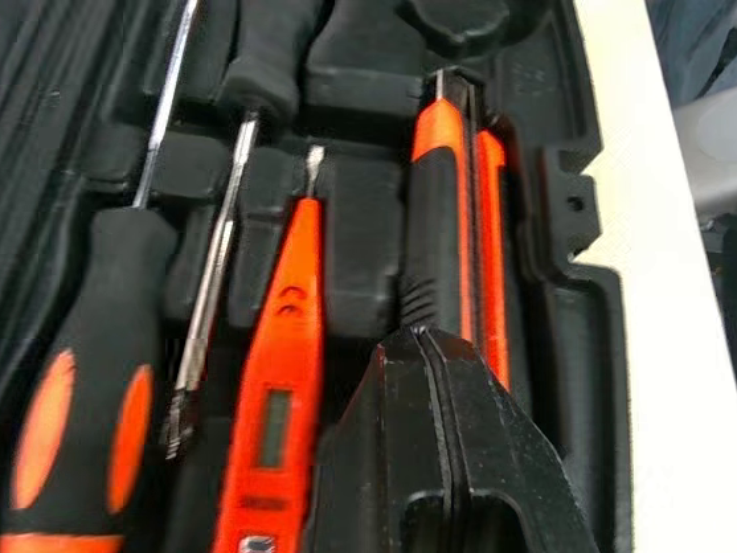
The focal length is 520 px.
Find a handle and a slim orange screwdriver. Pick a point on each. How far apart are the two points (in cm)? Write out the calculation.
Handle: pixel (81, 443), depth ≈ 9.8 cm
Slim orange screwdriver: pixel (263, 508), depth ≈ 10.1 cm
Gap across the image ≈ 3.7 cm
Depth gap = 10.1 − 9.8 = 0.3 cm
Straight-line distance = √(gap across the image² + depth gap²) = √(3.7² + 0.3²) = 3.7 cm
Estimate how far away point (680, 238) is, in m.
0.16
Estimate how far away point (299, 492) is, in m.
0.10
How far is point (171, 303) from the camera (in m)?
0.12
